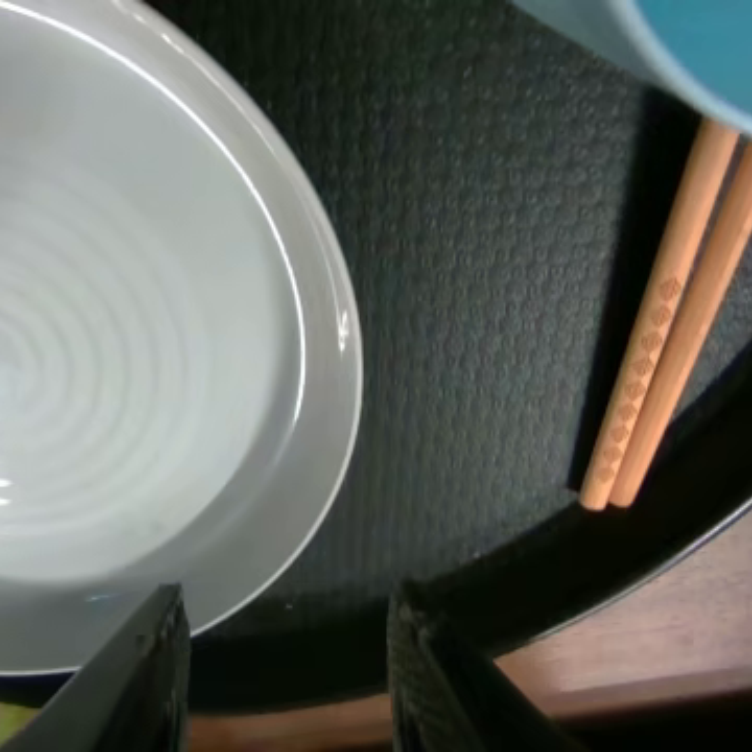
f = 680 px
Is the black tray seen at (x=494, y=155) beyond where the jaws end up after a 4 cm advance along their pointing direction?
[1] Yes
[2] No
[1]
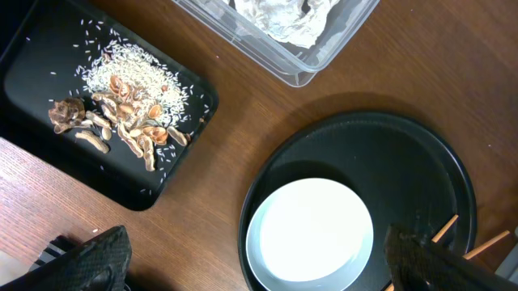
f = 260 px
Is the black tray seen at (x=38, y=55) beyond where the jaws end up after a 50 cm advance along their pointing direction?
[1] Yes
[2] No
[2]
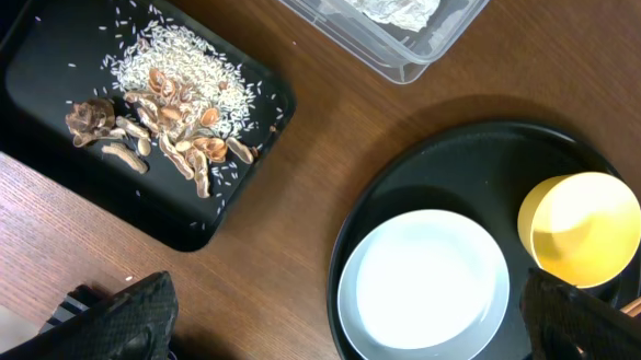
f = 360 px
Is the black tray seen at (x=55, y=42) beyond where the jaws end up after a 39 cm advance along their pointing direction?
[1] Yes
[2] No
[2]
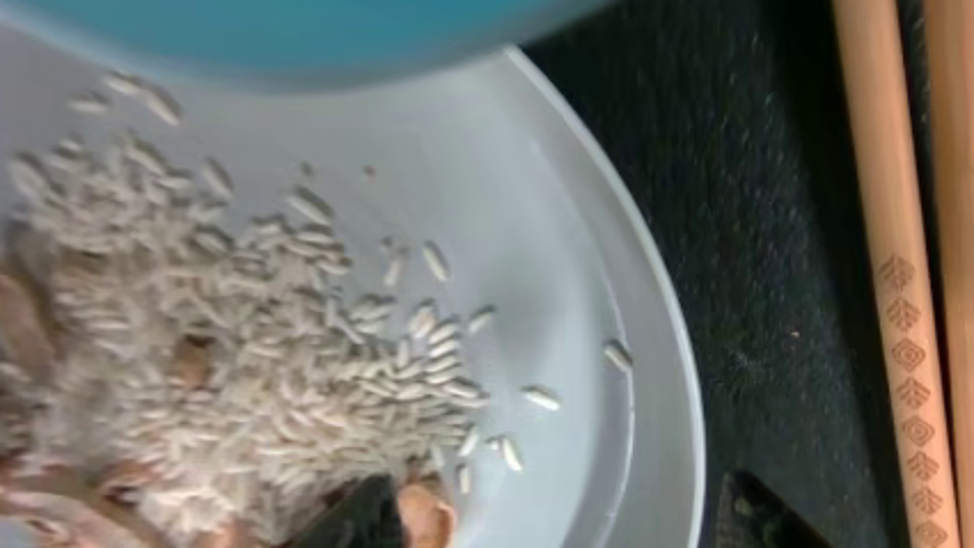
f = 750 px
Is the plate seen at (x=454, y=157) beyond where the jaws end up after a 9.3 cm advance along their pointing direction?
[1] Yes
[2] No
[2]
